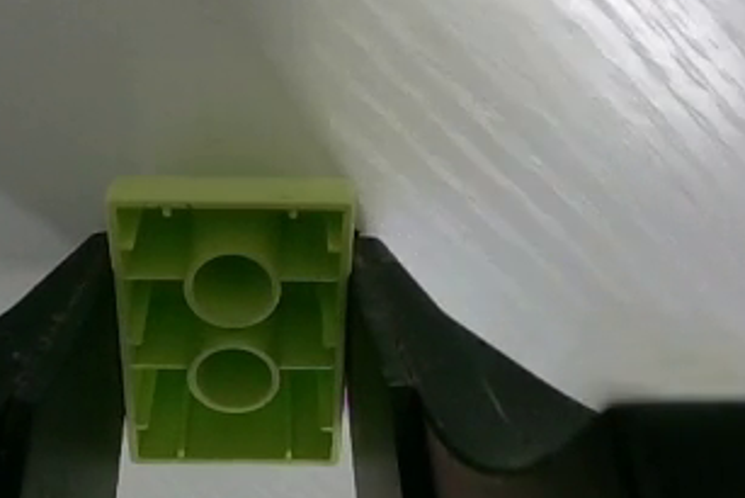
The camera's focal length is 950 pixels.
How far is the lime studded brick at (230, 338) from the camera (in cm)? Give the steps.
True size: about 4.3 cm
Edges: (230, 178), (230, 460)
Size in the image = 460 - 178 = 282 px
Distance = focal length * true size / size in the image = 950 * 4.3 / 282 = 14.5 cm
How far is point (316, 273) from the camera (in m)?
0.13
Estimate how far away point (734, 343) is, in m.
0.17
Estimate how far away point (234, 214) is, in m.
0.13
